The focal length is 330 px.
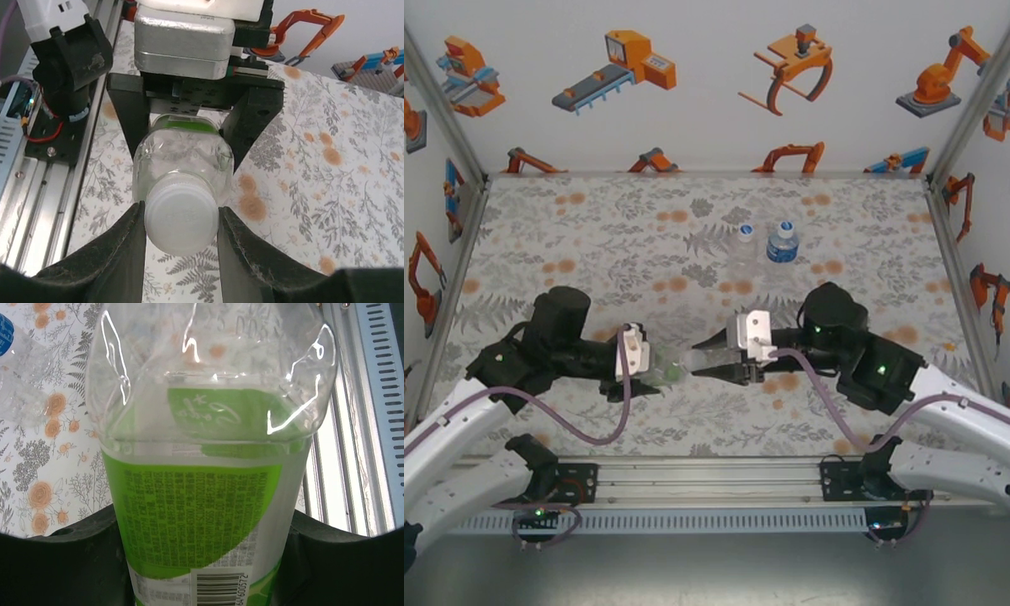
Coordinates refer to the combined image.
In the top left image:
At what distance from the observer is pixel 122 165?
0.485 m

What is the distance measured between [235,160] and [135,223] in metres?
0.137

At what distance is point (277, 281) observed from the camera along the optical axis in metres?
0.067

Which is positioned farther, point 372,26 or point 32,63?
point 372,26

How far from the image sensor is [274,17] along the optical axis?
2.422 feet

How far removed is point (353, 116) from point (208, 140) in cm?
63.9

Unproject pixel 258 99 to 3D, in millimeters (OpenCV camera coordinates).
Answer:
(33, -30, 199)

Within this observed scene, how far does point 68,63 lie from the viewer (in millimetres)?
381

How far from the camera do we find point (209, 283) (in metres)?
0.428

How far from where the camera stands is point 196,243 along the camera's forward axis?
0.483 ft

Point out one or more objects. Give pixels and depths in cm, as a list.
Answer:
- counter (355, 189): 61.1 cm

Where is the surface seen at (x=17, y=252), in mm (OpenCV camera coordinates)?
(-216, 119, 374)

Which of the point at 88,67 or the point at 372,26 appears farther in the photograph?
the point at 372,26

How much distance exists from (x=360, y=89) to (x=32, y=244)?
75.1 cm

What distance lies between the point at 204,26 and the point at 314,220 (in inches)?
18.55

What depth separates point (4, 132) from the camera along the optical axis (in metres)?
0.453

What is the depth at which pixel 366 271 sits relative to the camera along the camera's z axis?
0.035 m

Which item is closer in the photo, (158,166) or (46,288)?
(46,288)
